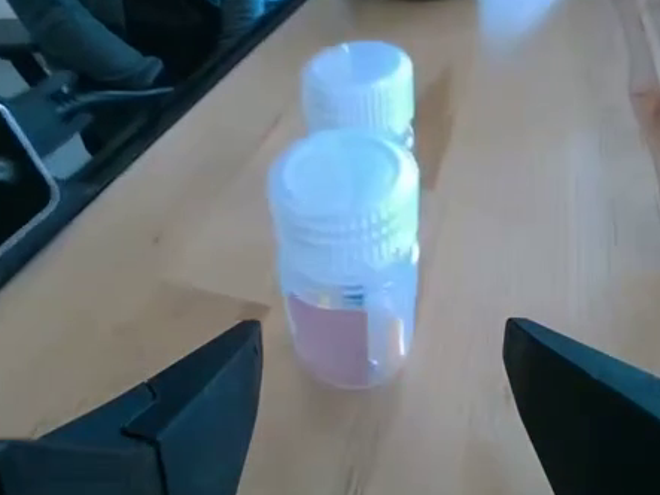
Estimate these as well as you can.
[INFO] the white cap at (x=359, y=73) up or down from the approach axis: up
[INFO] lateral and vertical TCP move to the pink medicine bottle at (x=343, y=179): left by 1.1 centimeters, up by 3.6 centimeters
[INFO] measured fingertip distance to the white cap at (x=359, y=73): 7.2 centimeters
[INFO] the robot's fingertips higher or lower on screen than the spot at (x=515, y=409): higher
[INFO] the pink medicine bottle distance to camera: 9.8 centimeters
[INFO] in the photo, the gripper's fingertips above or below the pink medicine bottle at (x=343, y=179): below
